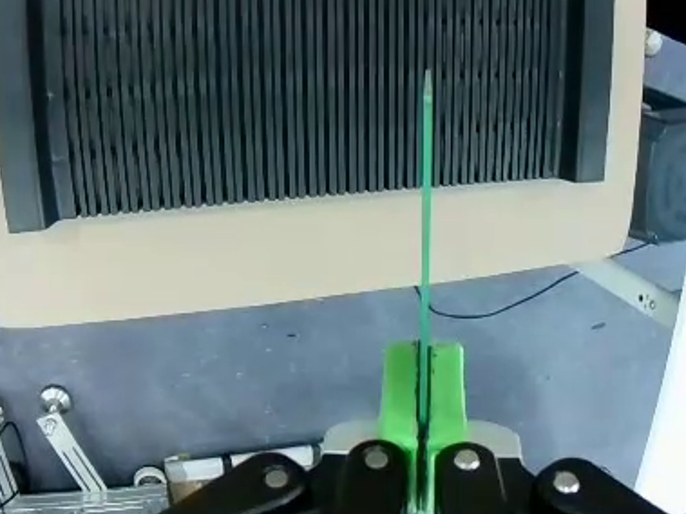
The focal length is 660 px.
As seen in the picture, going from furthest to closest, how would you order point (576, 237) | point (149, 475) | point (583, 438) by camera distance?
1. point (583, 438)
2. point (149, 475)
3. point (576, 237)

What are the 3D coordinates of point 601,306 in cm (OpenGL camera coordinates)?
(76.7, -15.7, -182.1)

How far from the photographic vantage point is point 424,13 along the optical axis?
469mm

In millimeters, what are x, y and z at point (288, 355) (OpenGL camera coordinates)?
(-137, -245, -1598)

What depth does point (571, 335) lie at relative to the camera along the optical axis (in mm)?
1827

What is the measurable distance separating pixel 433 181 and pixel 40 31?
324 mm

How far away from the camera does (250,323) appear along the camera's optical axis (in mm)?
1543

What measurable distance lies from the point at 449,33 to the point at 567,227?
0.228 m

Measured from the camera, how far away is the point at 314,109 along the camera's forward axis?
0.474m

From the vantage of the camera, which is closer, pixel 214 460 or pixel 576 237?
pixel 576 237

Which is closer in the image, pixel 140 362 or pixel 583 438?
pixel 140 362

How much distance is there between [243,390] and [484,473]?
1549mm

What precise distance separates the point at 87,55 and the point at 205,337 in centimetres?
116.3

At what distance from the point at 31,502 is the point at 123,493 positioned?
0.794ft

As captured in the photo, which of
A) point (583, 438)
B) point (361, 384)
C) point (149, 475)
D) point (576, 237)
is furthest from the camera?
point (583, 438)

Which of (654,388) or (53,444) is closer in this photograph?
(53,444)

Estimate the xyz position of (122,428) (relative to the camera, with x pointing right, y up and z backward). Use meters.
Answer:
(-0.564, -0.436, -1.547)

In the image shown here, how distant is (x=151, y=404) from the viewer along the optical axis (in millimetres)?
1544

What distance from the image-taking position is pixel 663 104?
127.4 centimetres

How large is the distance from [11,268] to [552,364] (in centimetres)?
166.3

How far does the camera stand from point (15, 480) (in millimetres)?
1436

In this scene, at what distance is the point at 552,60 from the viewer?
1.657ft

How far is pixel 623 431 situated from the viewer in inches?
81.05
